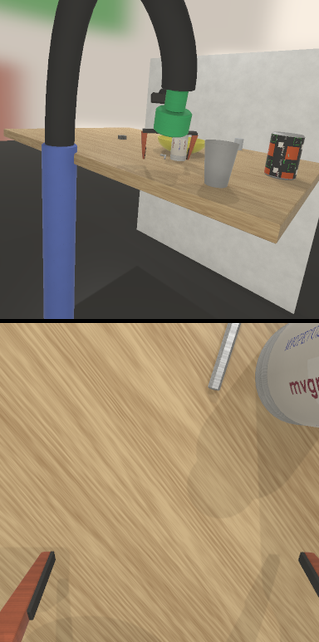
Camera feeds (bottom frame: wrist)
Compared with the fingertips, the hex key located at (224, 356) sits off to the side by 2 centimeters right.
